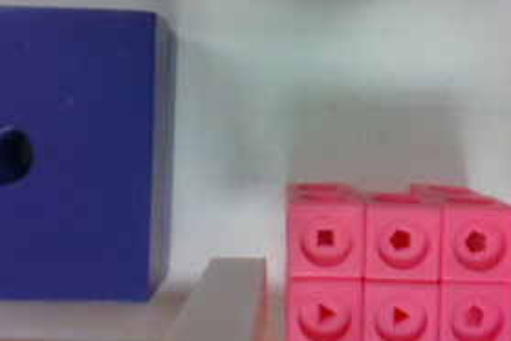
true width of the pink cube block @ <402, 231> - 1.9 cm
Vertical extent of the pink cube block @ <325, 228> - 3.9 cm
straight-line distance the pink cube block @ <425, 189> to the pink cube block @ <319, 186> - 3.3 cm
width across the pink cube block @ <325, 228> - 1.9 cm
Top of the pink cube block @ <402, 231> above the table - 3.9 cm
